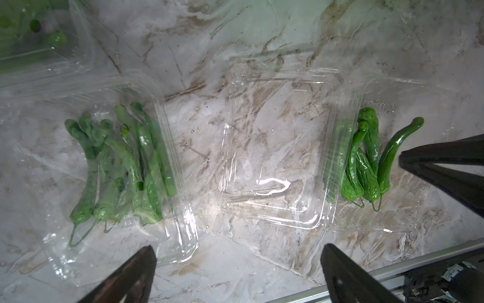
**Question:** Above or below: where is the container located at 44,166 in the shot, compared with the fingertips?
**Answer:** The container located at 44,166 appears above the fingertips in the shot.

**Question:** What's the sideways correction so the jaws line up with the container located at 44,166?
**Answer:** About 22.6 centimeters to the left, I think.

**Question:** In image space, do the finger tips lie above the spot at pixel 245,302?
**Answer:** Yes.

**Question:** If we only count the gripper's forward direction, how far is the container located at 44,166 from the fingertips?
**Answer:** Still 10.8 centimeters.

